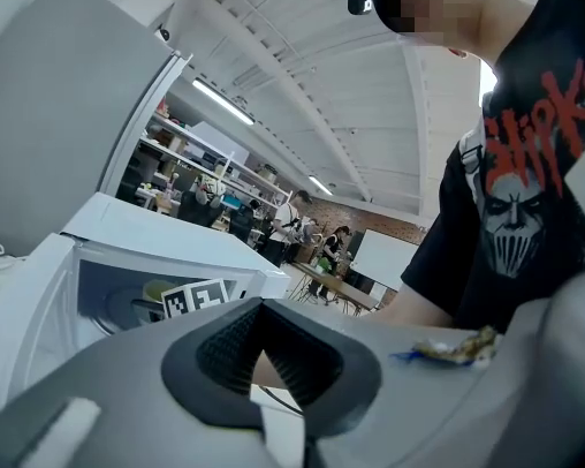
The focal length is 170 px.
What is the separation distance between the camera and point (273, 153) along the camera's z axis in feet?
13.808

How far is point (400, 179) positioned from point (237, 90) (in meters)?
3.639

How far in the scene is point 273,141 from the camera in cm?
373.4

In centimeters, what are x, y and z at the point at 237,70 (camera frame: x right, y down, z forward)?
(-79.3, -243.3, 186.0)

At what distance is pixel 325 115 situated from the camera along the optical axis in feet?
7.763

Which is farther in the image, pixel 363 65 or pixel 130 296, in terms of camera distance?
pixel 363 65

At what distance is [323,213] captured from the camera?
5642mm

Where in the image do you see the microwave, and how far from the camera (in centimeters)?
[157, 234], 27.9 centimeters

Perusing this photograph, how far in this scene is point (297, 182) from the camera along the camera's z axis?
5021 mm

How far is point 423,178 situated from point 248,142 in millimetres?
3652

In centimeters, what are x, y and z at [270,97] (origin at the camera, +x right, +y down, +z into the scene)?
(-34.4, -224.6, 233.2)

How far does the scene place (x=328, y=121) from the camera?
2471mm

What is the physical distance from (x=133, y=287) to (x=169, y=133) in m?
3.413

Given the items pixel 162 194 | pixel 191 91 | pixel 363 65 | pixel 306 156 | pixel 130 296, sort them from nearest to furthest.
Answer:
pixel 130 296, pixel 363 65, pixel 162 194, pixel 191 91, pixel 306 156

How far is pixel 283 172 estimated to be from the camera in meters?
4.642

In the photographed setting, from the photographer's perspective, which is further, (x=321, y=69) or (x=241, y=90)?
(x=241, y=90)

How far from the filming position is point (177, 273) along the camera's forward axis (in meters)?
0.249

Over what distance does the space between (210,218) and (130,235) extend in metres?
1.832
